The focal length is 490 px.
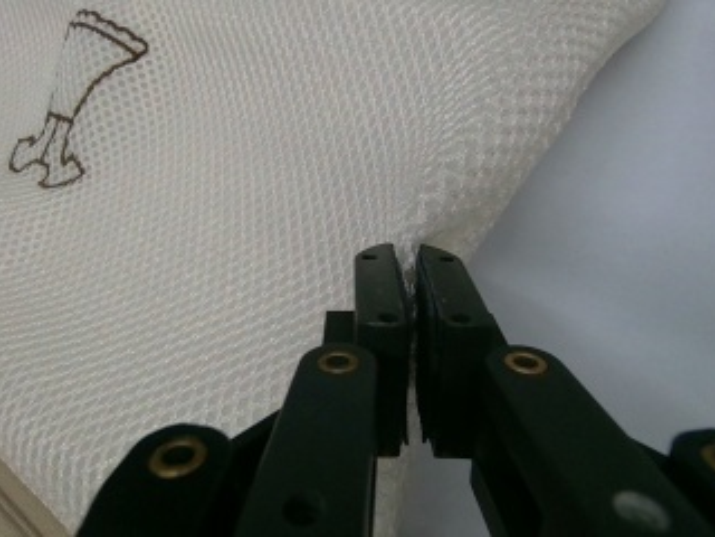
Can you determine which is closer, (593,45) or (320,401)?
(320,401)

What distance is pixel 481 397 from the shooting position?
0.238 ft

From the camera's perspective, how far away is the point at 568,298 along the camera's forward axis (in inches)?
5.44

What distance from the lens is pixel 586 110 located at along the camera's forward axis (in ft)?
0.539

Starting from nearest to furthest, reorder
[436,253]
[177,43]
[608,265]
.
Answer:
[436,253] < [608,265] < [177,43]

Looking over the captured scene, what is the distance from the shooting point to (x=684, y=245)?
13.6 centimetres

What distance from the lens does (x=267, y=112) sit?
0.562 ft

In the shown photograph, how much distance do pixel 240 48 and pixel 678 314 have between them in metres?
0.165

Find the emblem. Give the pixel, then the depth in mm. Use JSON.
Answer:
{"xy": [72, 101], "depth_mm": 192}

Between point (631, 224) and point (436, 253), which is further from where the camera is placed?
point (631, 224)

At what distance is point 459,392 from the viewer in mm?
76

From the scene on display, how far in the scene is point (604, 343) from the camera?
13.0 centimetres

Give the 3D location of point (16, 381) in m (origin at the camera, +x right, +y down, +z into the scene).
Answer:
(-0.097, 0.032, 0.137)

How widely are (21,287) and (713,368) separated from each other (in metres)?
0.214

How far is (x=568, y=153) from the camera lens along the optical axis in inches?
6.27

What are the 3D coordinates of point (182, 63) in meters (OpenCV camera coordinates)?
(-0.066, -0.077, 0.182)

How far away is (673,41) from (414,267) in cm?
14.3

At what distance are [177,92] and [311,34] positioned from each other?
0.056m

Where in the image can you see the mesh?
(224, 224)
